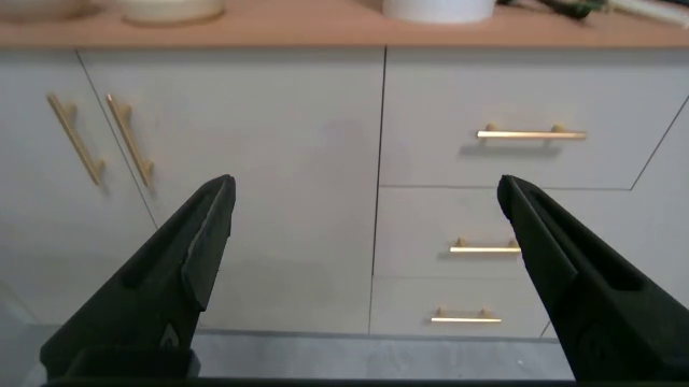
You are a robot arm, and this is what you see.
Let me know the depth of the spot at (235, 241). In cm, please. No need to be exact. About 62 cm.
